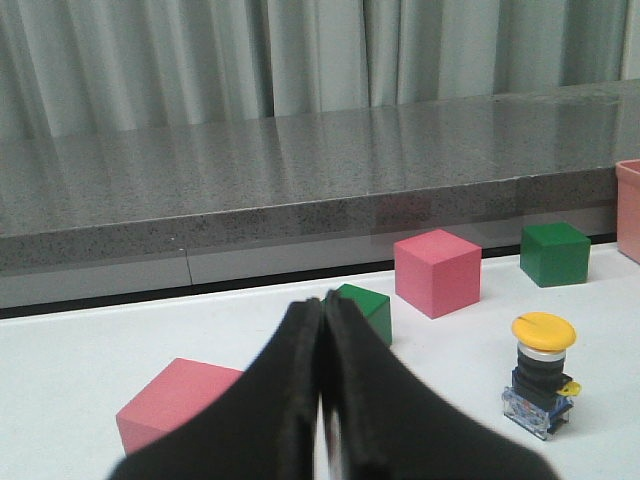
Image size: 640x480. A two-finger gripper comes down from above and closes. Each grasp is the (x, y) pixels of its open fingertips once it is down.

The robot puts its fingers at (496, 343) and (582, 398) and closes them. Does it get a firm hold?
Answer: Yes

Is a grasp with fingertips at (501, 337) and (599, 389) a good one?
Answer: Yes

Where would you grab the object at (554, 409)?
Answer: [[492, 356], [591, 376]]

